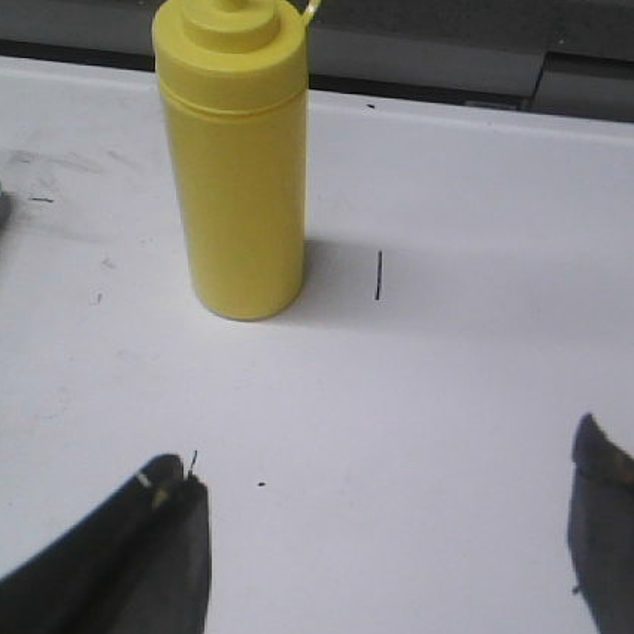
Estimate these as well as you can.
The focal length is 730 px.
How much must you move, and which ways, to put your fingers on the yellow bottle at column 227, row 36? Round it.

2 in to the left, 3 in up, 8 in forward

